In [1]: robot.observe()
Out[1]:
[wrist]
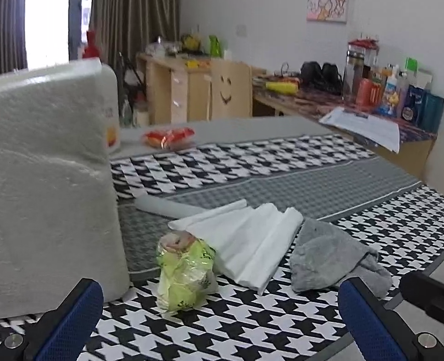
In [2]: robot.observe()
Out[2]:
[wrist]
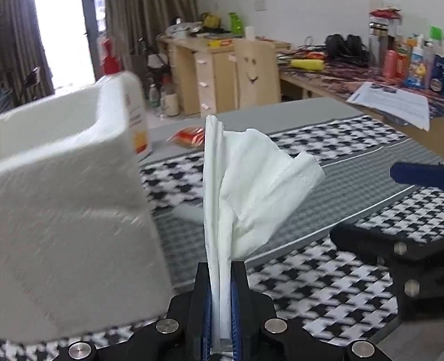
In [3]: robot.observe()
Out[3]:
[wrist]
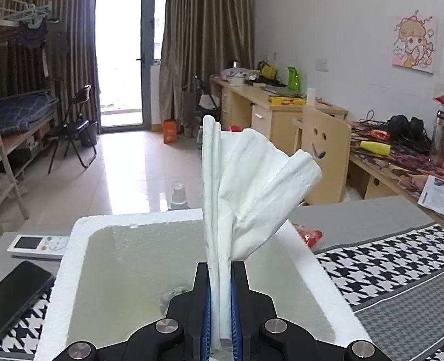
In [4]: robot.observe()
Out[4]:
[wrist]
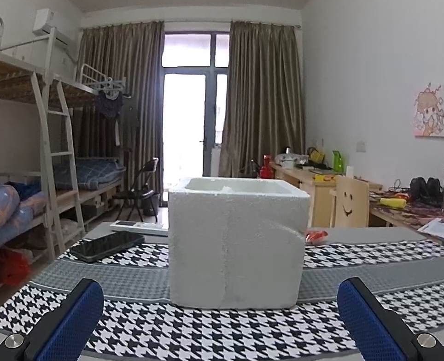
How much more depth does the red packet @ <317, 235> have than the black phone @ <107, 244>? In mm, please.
84 mm
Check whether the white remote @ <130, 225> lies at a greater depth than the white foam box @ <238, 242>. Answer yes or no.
yes
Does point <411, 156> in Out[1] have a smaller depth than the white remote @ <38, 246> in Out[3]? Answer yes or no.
no
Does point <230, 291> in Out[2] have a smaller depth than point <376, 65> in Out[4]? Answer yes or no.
yes
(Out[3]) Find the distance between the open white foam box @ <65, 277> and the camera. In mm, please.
157 mm
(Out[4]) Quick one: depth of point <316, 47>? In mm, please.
3238 mm
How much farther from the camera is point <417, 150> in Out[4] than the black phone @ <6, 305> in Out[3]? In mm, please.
1190 mm
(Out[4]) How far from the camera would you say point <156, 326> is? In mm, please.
308 mm
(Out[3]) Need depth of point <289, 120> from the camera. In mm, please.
1665 mm
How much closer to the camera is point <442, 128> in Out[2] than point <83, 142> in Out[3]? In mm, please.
2211 mm
